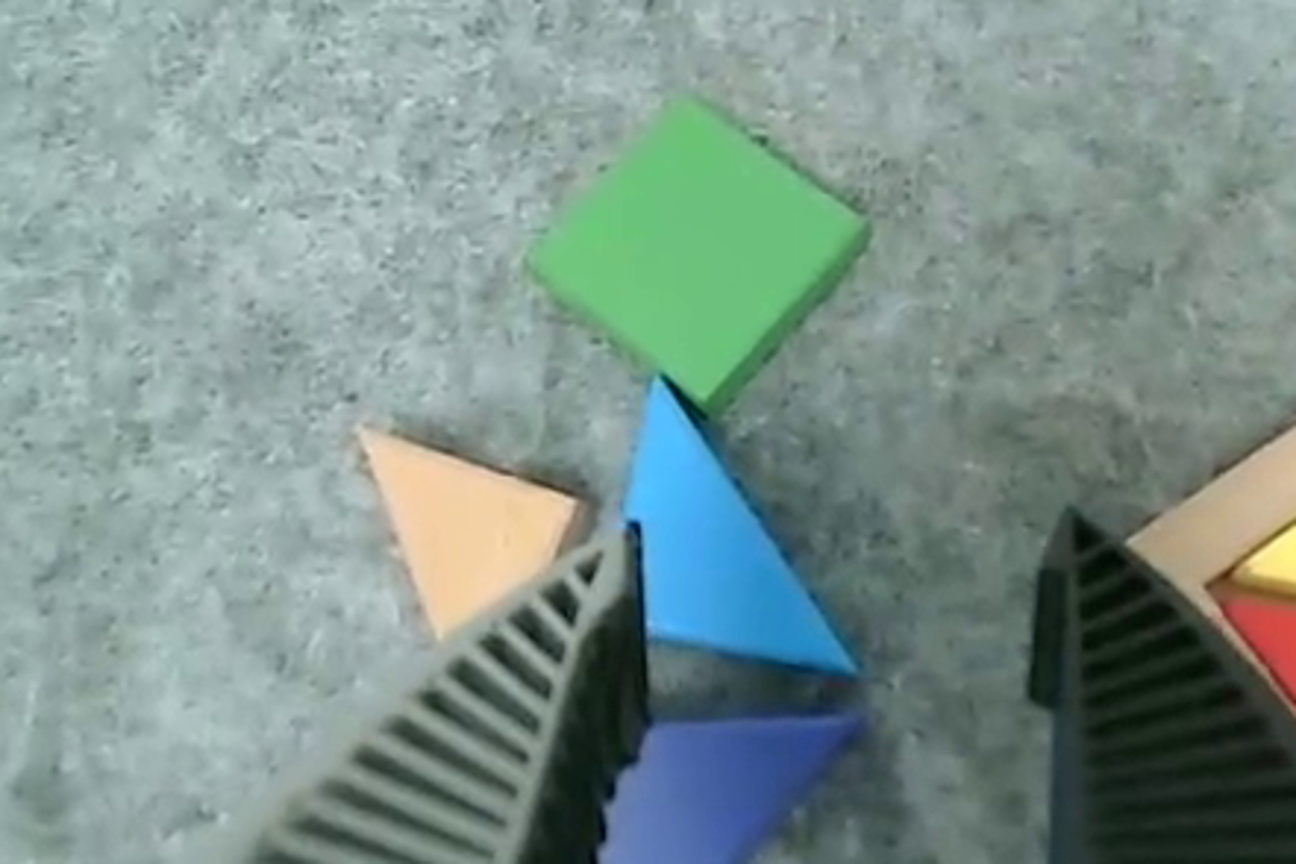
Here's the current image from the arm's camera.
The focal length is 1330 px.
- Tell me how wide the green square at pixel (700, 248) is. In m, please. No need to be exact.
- about 0.03 m
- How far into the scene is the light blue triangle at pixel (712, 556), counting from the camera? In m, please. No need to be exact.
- about 0.16 m
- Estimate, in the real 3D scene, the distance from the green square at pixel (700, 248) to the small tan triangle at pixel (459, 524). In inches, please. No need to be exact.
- about 2 in
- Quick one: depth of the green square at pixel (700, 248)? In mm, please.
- about 171 mm
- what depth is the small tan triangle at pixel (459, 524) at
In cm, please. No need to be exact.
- about 16 cm
